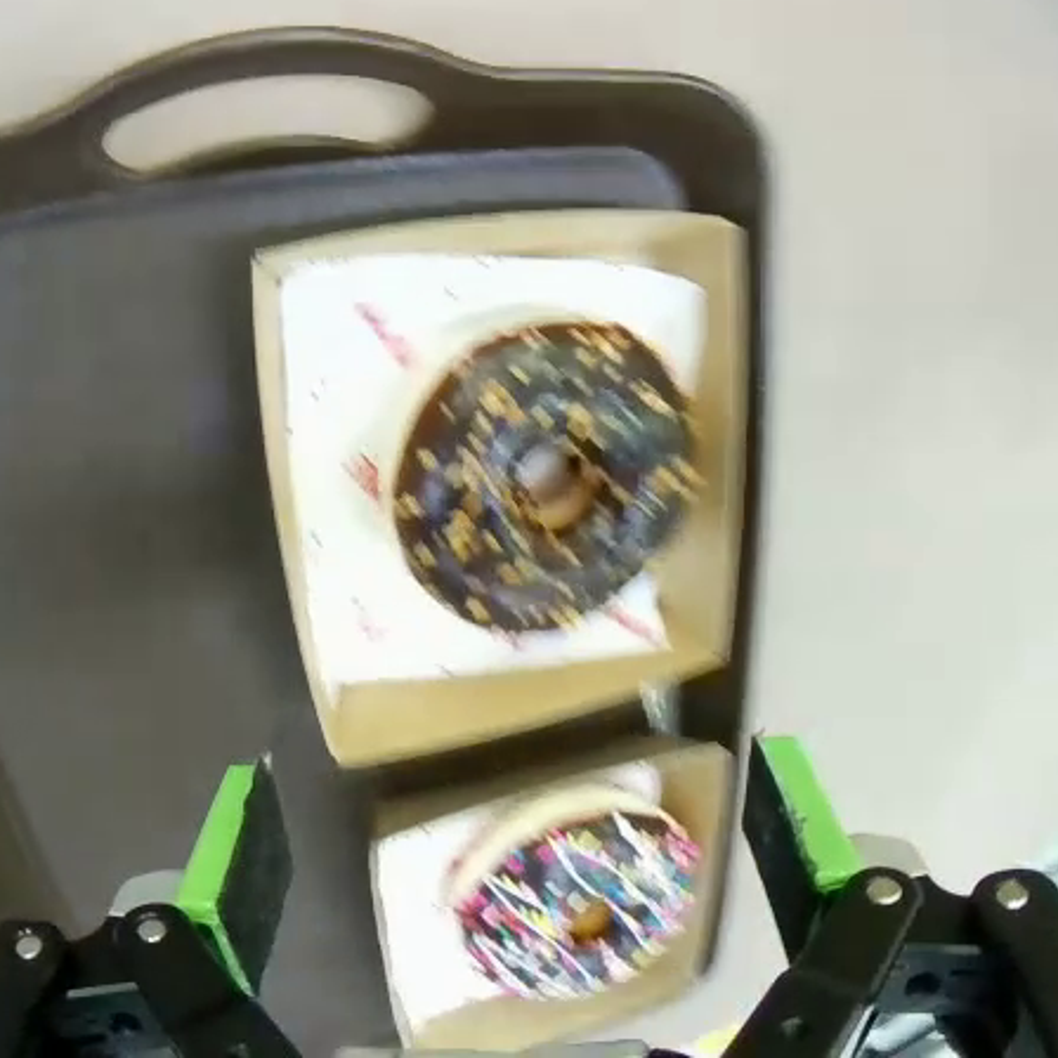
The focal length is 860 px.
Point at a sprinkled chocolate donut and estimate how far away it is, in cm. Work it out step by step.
Pixel: (546, 473)
Endpoints: (438, 599), (647, 348)
Span in the image = sqrt((647 - 438)**2 + (599 - 348)**2) = 327 px
Actual span ~ 8.9 cm
Depth = focal length * actual span / span in the image = 860 * 8.9 / 327 = 23.4 cm
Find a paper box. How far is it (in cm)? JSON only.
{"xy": [379, 721], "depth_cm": 24.6}
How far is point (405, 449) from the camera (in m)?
0.219
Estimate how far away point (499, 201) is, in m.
0.237
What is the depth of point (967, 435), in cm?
33.7
